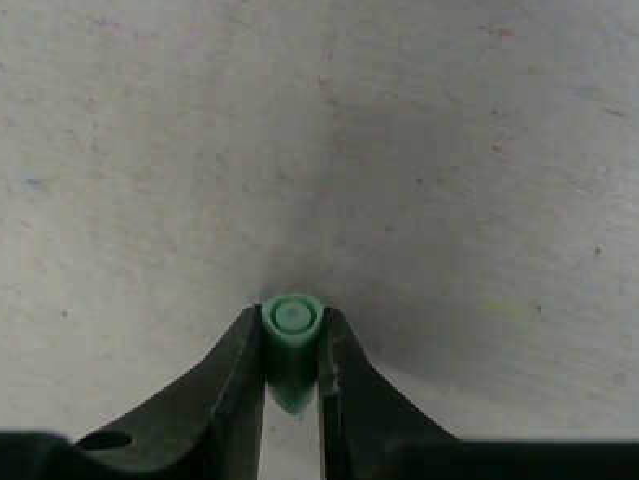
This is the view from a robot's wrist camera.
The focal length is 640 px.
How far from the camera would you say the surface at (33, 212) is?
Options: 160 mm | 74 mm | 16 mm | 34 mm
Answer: 160 mm
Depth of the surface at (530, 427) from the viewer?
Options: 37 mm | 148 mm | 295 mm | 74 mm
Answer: 148 mm
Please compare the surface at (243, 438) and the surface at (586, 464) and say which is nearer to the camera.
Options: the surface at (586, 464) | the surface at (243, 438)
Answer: the surface at (586, 464)
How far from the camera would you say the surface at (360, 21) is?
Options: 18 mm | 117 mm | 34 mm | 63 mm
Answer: 117 mm
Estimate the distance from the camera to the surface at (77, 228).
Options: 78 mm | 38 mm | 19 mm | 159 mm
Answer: 159 mm
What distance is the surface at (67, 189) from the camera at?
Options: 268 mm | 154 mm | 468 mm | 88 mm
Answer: 154 mm
